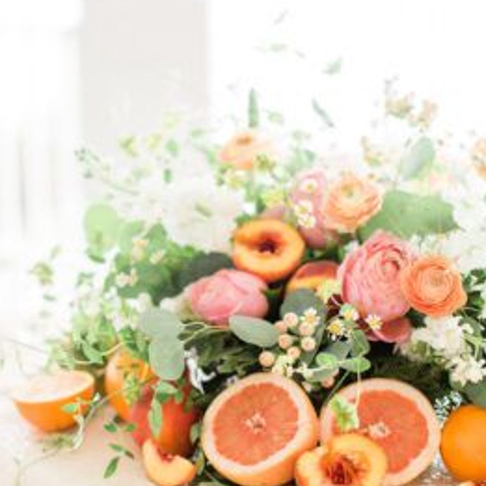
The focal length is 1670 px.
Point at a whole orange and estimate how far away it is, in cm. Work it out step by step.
Position in the image: (120, 380)
Edge pixels: (118, 414), (129, 352)
Size in the image = √((129 - 118)² + (414 - 352)²) = 63 px
Real size ≈ 6.0 cm
Distance = focal length · real size / size in the image = 1670 · 6.0 / 63 = 159.0 cm
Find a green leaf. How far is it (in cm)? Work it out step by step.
Position in the image: (410, 216)
Edge pixels: (362, 228), (451, 213)
Size in the image = √((451 - 362)² + (228 - 213)²) = 90 px
Real size ≈ 8.4 cm
Distance = focal length · real size / size in the image = 1670 · 8.4 / 90 = 155.9 cm
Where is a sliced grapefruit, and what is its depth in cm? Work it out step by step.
Position in the image: (391, 425)
Edge pixels: (343, 388), (432, 459)
Size in the image = √((432 - 343)² + (459 - 388)²) = 114 px
Real size ≈ 10.2 cm
Distance = focal length · real size / size in the image = 1670 · 10.2 / 114 = 149.4 cm
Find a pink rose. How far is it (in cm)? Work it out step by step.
Position in the image: (378, 282)
Edge pixels: (373, 235), (386, 341)
Size in the image = √((386 - 373)² + (341 - 235)²) = 107 px
Real size ≈ 9.5 cm
Distance = focal length · real size / size in the image = 1670 · 9.5 / 107 = 148.3 cm
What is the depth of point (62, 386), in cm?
161.4
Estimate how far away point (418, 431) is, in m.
1.49
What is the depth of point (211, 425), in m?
1.51
